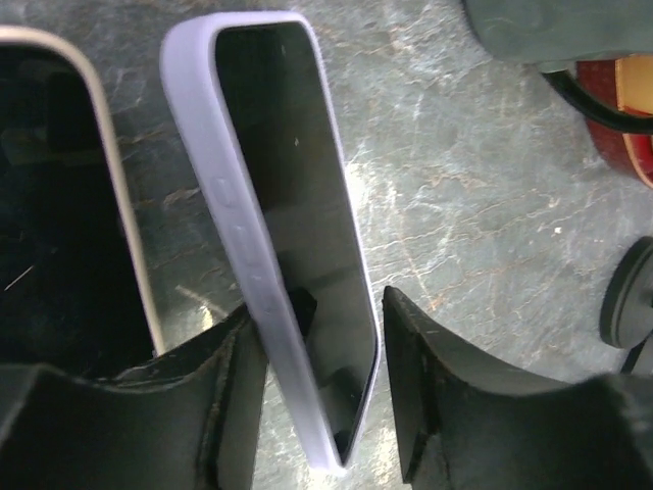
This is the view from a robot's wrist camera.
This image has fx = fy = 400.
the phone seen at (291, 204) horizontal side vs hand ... Left.
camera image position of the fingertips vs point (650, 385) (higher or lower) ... Higher.
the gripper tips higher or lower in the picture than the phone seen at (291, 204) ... Lower.
